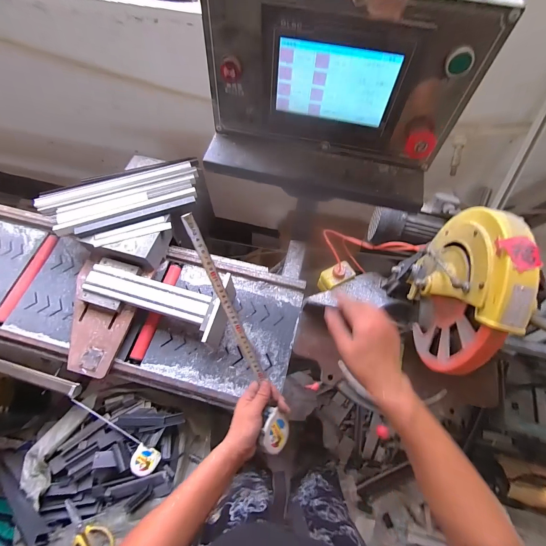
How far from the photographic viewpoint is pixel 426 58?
0.340 metres

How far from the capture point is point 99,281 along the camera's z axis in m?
0.818

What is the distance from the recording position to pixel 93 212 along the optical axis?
894 mm

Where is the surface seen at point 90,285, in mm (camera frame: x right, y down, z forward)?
(-527, 35, 812)

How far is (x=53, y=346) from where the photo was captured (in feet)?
2.771

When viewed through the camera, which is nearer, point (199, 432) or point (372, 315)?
point (372, 315)

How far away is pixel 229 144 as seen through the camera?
0.478 metres

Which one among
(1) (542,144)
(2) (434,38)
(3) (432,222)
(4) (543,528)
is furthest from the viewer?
(4) (543,528)

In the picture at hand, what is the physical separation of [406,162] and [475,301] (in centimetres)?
25.1

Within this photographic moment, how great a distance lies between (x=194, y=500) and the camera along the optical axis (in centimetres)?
39.7

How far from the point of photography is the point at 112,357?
77.2 centimetres

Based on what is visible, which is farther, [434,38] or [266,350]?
[266,350]

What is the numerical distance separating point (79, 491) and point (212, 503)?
588mm

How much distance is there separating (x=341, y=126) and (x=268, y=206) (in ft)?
3.448

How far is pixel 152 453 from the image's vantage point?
76.3cm

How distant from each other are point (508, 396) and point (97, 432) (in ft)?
6.180

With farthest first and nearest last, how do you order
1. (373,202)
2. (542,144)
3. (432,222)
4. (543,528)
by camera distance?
(543,528), (542,144), (432,222), (373,202)

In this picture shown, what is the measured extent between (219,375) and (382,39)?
2.551ft

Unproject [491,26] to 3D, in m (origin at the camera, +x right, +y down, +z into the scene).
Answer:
(0.239, -0.269, 0.306)

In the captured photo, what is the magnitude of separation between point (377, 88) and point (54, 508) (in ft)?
3.674

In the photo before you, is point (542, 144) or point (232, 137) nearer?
point (232, 137)

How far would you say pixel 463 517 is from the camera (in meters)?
0.311

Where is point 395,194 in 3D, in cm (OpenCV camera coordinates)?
(19.1, -12.3, 43.7)
